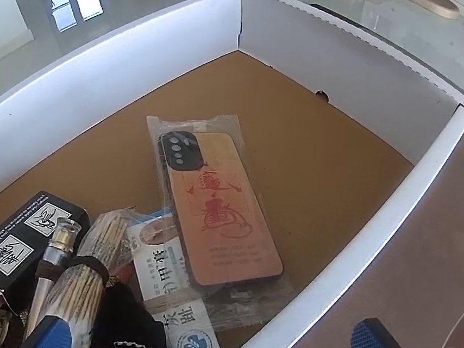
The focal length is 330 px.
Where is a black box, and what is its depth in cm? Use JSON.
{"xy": [1, 263], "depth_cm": 19.9}
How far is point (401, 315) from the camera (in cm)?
23.4
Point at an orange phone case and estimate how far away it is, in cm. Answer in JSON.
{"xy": [225, 234], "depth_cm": 23.5}
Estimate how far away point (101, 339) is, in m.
0.184
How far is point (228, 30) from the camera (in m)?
0.363
